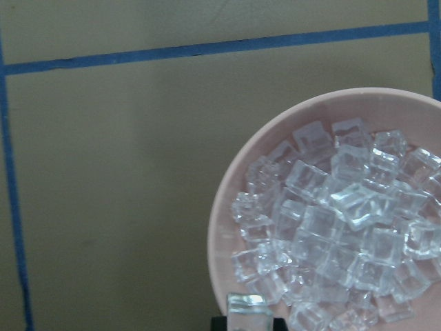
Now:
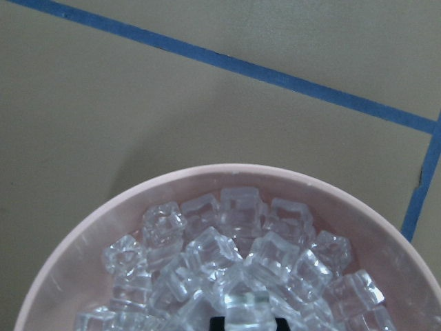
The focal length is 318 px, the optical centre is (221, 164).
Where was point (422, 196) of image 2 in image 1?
[440, 82]
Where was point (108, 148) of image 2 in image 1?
[188, 145]
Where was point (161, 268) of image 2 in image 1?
[271, 208]
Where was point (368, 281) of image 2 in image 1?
[428, 154]
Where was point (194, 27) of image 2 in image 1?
[215, 28]
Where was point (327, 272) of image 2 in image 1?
[394, 158]
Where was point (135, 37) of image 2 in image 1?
[174, 55]
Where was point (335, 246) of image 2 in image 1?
[392, 138]
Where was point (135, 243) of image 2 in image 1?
[248, 194]
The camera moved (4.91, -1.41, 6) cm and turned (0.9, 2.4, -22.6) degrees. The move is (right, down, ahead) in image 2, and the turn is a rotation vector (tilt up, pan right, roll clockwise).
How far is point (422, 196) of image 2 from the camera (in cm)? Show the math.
In image 1: (440, 82)
Lens distortion: small
With the camera's turn undone = (440, 82) rotated by (-0.9, -2.4, 22.6) degrees = (434, 174)
Disparity in y = 174 − 196 = -22 px
Pixels from centre = 174 − 164 = 10 px
Depth = (focal length × move down − pixels from centre × move ahead) ÷ disparity = (318 × (-1.41) − 10 × 6) ÷ (-22) = (-448.38 − 60) ÷ (-22) = -508.38 ÷ (-22) = 23.1 cm
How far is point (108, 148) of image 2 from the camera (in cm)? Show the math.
In image 1: (188, 145)
Lens distortion: small
With the camera's turn undone = (188, 145) rotated by (-0.9, -2.4, 22.6) degrees = (184, 136)
Disparity in x = 184 − 108 = 76 px
Pixels from centre = 184 − 221 = -37 px
Depth = (focal length × move right − pixels from centre × move ahead) ÷ disparity = (318 × 4.91 − (-37) × 6) ÷ 76 = (1561.38 − (-222)) ÷ 76 = 1783.38 ÷ 76 = 23.5 cm
